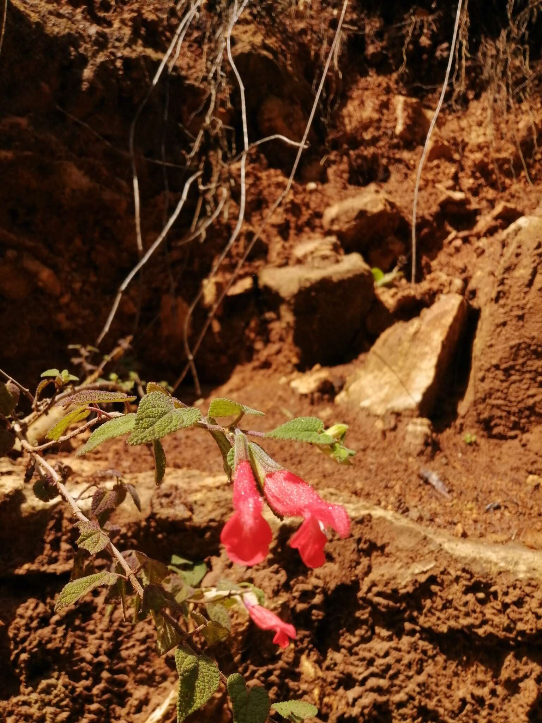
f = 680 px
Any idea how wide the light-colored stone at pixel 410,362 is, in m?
~0.038 m
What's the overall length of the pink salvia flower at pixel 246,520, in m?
~0.023 m
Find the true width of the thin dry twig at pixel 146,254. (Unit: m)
~0.003 m
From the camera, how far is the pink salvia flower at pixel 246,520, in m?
~0.149 m
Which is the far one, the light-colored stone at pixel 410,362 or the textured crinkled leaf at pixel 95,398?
the light-colored stone
